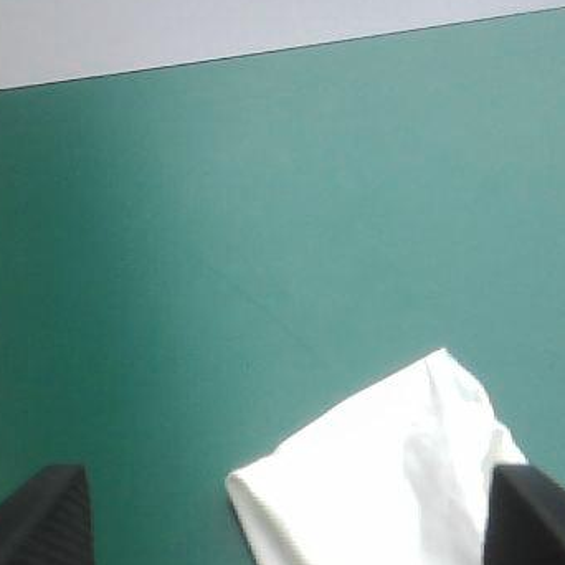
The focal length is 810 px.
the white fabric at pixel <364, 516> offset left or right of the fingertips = right by 4.1cm
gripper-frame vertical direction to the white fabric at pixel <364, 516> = down
